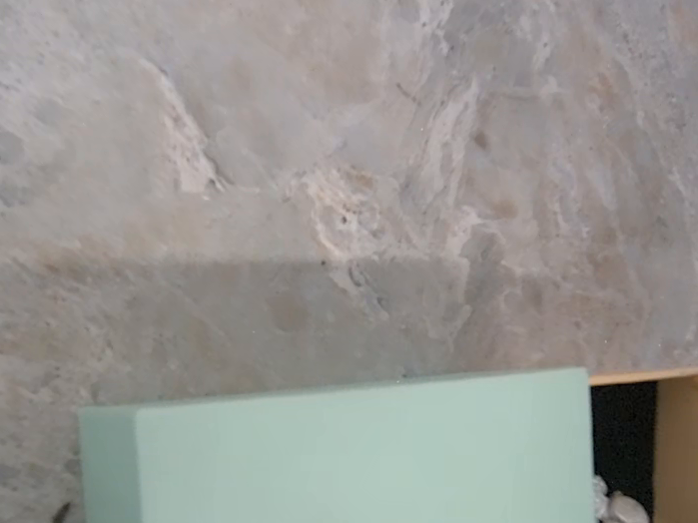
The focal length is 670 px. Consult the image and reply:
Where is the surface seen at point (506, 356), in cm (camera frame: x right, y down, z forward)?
(4.0, 2.4, 17.5)

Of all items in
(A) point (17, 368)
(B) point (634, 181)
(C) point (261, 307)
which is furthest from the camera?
(B) point (634, 181)

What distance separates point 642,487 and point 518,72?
0.348 ft

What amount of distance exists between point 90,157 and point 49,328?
3.0 cm

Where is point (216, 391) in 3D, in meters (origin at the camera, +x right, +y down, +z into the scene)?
(-0.026, 0.024, 0.128)

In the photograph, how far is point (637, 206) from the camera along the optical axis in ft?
0.71

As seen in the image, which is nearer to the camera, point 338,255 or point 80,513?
point 80,513

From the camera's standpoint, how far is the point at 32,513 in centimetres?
10.6

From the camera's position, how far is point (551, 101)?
199 millimetres

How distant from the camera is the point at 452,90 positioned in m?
0.18

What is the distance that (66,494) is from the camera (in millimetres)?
109

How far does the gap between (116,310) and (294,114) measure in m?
0.06

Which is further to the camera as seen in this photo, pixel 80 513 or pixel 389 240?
pixel 389 240

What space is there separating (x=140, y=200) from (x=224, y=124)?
0.078ft

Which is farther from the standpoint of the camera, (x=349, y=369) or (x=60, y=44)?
(x=349, y=369)

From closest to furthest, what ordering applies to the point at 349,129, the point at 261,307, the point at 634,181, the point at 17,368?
1. the point at 17,368
2. the point at 261,307
3. the point at 349,129
4. the point at 634,181

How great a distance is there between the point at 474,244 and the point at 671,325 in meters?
0.09

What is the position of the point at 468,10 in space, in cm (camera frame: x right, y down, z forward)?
(3.0, -5.9, 18.5)

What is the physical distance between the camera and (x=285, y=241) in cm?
14.2

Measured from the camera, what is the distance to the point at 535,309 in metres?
0.18

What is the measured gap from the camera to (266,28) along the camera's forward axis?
0.486 ft

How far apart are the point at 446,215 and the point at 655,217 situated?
88mm

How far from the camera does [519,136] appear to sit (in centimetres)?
19.0
